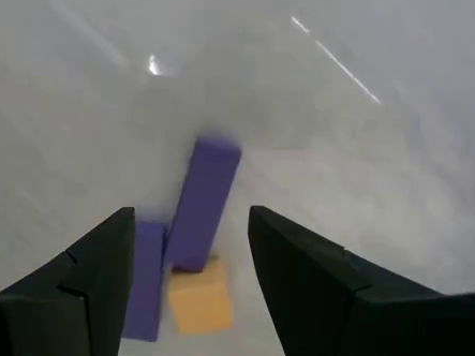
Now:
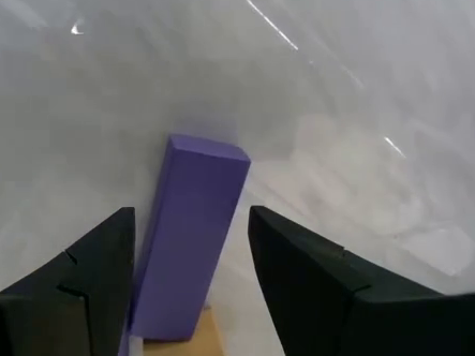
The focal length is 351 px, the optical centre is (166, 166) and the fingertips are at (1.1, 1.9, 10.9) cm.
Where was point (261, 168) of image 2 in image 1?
[259, 160]
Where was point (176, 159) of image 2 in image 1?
[196, 151]
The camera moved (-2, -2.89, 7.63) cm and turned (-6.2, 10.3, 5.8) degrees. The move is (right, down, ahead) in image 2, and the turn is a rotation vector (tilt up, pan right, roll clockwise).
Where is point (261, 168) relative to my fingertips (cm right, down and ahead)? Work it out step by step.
Same point in image 1: (259, 160)
Lens distortion: small
With the camera's turn undone = (259, 160) rotated by (6.2, -10.3, -5.8) degrees = (191, 116)
Parallax in x = 191 - 261 = -70 px
Pixels from centre = 191 - 166 = 25 px
Depth = (focal length * move right - pixels from centre * move ahead) / parallax = (351 * (-2) - 25 * 7.63) / (-70) = (-702 - 190.75) / (-70) = -892.75 / (-70) = 12.8 cm
Right of the camera = (x - centre x) * depth / focal length = (261 - 166) * 12.8 / 351 = 3.5 cm
Down from the camera = (y - centre y) * depth / focal length = (168 - 166) * 12.8 / 351 = 0.1 cm
Offset = (right, down, depth) - fingertips = (3.5, 0.1, 12.8) - (1.1, 1.9, 10.9) = (2.4, -1.8, 1.9) cm
If I closed now, would that point be between the fingertips? no
